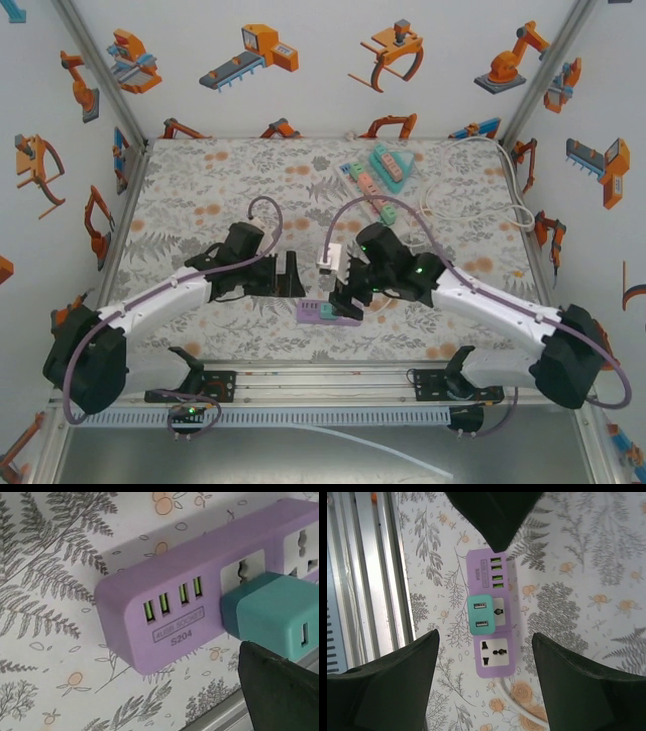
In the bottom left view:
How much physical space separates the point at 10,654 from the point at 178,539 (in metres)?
0.113

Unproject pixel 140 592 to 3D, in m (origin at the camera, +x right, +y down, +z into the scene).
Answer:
(-0.009, -0.009, 0.189)

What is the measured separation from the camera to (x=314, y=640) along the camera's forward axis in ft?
0.667

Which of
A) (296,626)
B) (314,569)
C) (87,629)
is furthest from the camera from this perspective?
(314,569)

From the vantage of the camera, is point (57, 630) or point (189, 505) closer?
point (57, 630)

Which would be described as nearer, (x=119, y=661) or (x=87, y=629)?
(x=87, y=629)

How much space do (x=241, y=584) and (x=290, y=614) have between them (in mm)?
42

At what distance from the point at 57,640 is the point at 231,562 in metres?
0.103

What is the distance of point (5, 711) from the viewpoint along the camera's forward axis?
203 millimetres

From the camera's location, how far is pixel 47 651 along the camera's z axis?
0.205 meters

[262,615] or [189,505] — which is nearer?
[262,615]

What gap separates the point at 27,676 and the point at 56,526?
8.1 cm

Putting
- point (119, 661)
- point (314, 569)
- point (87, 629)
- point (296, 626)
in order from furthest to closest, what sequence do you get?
1. point (314, 569)
2. point (119, 661)
3. point (87, 629)
4. point (296, 626)

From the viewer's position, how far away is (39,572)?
187 millimetres

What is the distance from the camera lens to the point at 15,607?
0.186 m

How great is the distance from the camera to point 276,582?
22.0 cm

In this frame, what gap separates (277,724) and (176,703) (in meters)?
0.167

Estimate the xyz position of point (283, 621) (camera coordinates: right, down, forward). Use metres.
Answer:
(0.057, 0.004, 0.191)

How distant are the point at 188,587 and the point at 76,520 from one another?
0.066m

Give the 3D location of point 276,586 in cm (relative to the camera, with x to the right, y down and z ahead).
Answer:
(6.1, -1.3, 21.6)

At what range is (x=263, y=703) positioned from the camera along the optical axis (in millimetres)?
127

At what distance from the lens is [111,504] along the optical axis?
0.648ft

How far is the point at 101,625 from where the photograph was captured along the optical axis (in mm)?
220
